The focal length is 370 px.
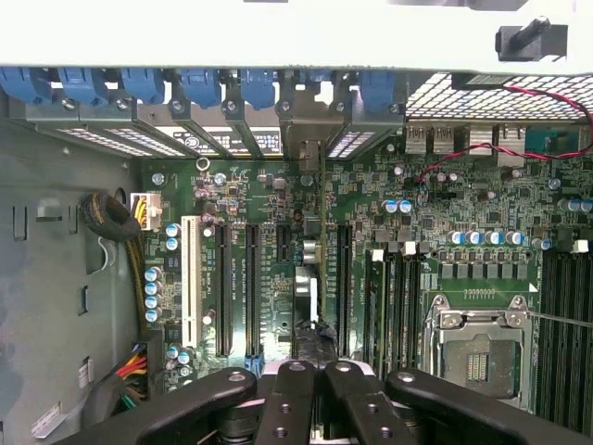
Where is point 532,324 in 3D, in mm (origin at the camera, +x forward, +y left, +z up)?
(252, -165, -69)

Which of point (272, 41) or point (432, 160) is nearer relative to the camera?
point (272, 41)

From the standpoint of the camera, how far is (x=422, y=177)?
0.23m

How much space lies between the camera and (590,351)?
25.4 cm

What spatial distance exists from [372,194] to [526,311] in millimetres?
136

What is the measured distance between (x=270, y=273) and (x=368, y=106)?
5.72 inches

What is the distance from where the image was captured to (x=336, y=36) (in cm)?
9.5

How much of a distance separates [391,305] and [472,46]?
18.6 centimetres

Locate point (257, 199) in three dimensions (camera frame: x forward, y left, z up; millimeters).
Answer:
(247, 26, 18)

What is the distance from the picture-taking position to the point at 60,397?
0.17m

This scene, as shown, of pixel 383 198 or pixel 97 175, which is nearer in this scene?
pixel 97 175

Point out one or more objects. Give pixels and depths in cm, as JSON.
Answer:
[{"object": "motherboard", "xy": [279, 240], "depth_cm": 24.4}]

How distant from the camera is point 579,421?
255 millimetres

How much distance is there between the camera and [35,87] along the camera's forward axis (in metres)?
0.12

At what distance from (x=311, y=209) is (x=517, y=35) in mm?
165

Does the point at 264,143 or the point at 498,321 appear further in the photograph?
the point at 498,321

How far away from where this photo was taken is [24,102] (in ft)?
0.44

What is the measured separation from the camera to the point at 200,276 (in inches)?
9.70
